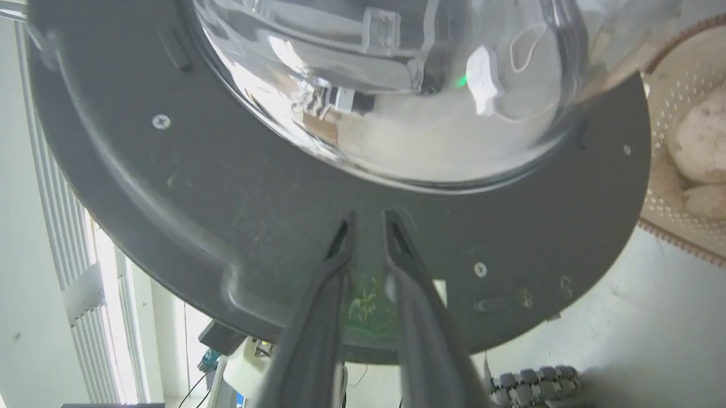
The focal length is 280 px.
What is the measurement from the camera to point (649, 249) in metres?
0.42

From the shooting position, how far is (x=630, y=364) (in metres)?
0.42

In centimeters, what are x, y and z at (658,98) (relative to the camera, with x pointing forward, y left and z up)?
(33.8, -37.8, 13.1)

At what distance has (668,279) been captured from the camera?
39.1 cm

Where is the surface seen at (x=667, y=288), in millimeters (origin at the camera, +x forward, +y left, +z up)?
(392, -454, -130)

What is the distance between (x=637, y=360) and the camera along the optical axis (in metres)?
0.41

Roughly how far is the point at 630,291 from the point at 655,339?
7.5 centimetres

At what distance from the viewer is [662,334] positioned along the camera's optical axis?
388 mm

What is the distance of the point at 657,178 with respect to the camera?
1.158 feet

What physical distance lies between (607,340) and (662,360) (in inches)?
3.31

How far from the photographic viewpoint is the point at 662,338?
1.269 ft

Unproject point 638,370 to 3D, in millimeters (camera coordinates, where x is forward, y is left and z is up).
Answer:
(406, -428, -262)

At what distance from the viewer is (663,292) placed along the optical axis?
396 millimetres

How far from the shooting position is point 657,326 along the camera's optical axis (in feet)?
1.30
